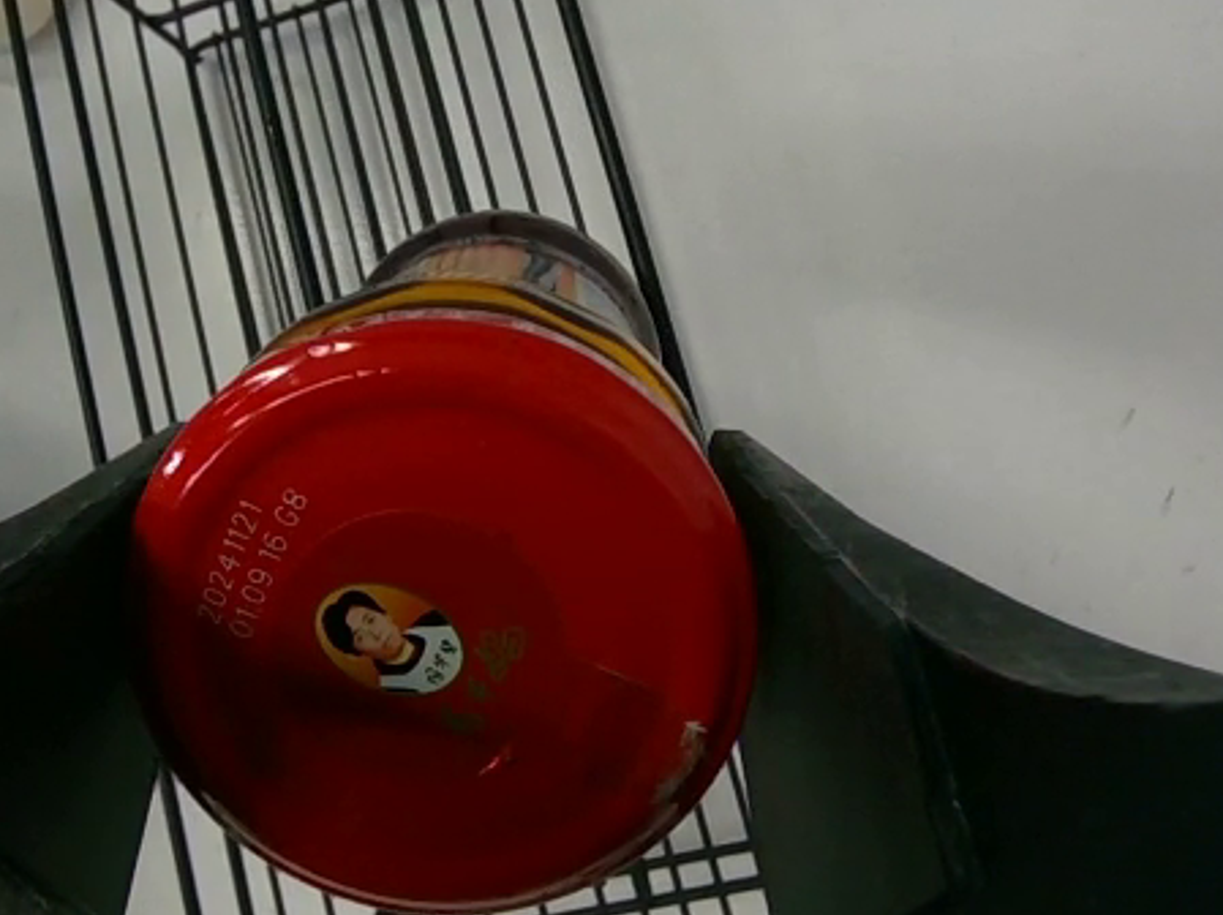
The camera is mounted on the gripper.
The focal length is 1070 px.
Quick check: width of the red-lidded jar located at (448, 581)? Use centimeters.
I'd put it at 6.4 cm.
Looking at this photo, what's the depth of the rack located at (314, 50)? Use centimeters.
Roughly 53.8 cm from the viewpoint.
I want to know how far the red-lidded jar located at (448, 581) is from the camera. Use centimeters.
Depth: 10.9 cm.
